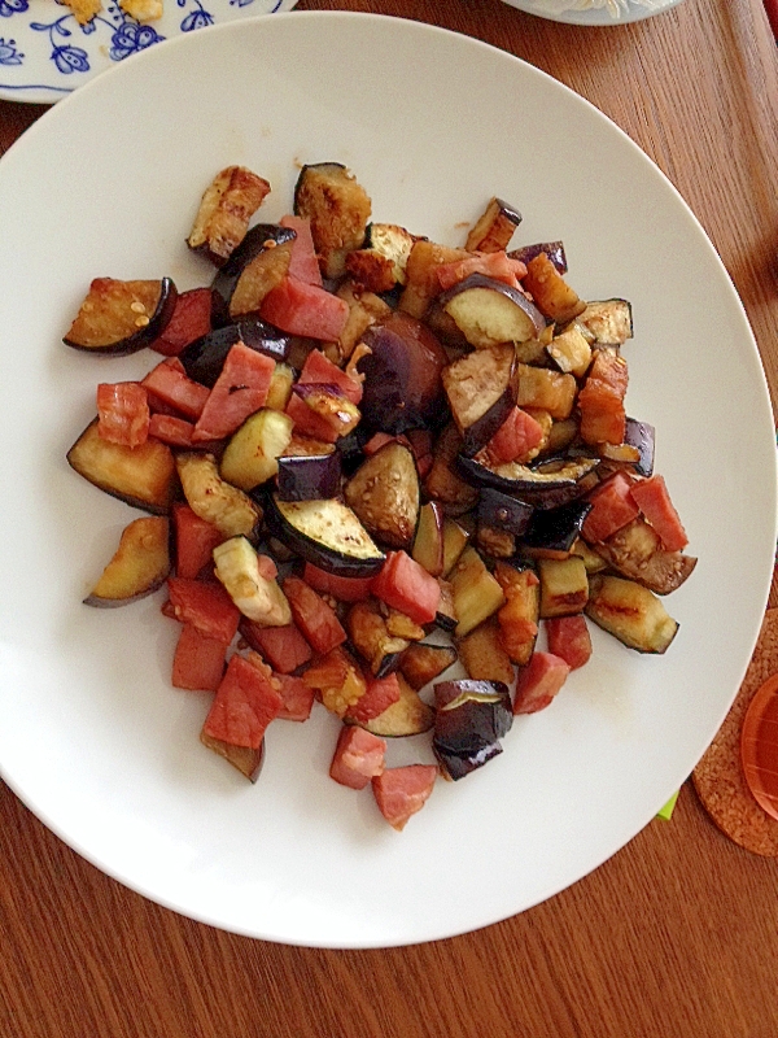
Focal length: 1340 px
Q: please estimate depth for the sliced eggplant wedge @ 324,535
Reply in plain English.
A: I'd say 363 millimetres.
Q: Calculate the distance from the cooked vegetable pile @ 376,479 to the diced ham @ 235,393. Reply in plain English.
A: Somewhere around 47 millimetres.
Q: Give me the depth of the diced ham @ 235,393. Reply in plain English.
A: It's about 362 millimetres away.
